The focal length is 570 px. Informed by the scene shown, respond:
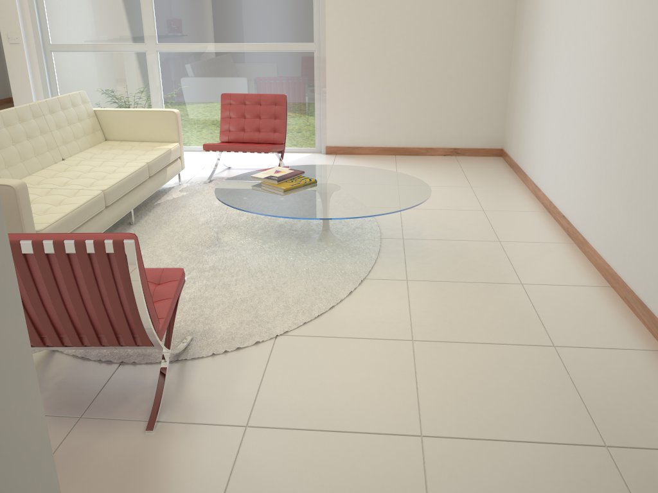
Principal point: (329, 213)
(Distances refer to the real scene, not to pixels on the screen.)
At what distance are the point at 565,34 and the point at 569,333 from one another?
2586 mm

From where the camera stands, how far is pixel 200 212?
4.78 m

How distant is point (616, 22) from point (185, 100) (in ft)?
15.8

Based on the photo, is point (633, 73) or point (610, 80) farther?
point (610, 80)

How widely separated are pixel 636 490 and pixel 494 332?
1.07 m

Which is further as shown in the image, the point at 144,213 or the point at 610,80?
the point at 144,213

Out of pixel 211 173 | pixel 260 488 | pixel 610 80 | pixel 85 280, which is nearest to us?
pixel 260 488

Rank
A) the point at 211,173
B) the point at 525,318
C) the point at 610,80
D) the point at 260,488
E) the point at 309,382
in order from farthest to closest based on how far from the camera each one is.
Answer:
the point at 211,173
the point at 610,80
the point at 525,318
the point at 309,382
the point at 260,488

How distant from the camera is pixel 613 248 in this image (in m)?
3.46

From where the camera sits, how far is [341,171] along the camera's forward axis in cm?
449

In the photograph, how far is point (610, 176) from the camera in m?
3.52

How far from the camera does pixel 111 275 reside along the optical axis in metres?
2.12

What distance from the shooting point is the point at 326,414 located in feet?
7.74

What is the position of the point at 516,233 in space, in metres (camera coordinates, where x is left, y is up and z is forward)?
(-1.42, -0.16, 4.29)

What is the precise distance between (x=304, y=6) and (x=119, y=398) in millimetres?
5008

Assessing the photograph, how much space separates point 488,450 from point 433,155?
4.83 meters

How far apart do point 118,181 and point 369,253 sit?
1.90m

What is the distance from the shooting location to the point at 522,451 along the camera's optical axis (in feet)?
7.05

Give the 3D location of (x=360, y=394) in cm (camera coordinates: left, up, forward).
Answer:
(-14, -79, 248)

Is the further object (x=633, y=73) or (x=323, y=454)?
(x=633, y=73)

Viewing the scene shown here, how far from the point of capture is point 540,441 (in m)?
2.20

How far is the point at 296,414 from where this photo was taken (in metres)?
2.36

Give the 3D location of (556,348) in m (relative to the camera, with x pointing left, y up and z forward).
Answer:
(-1.13, -0.67, 2.81)
